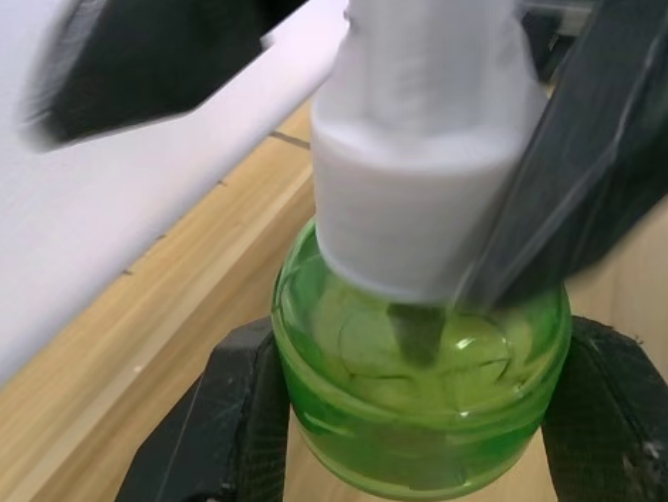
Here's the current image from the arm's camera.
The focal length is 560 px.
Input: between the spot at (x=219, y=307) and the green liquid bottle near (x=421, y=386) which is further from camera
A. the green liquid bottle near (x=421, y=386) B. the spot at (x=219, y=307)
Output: B
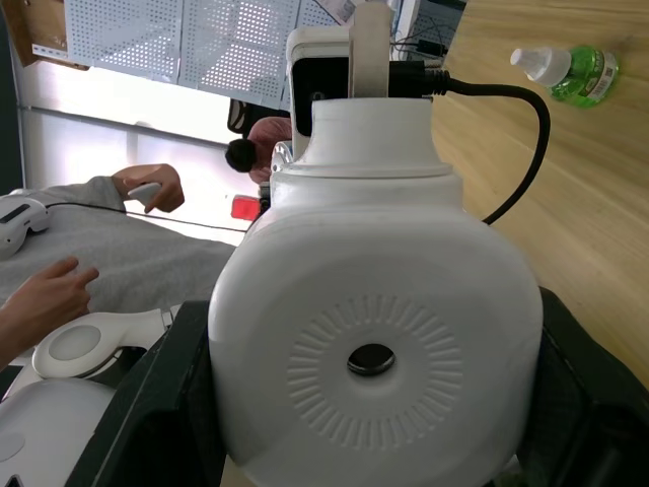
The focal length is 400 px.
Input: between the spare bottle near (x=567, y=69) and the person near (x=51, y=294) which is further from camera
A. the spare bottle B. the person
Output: B
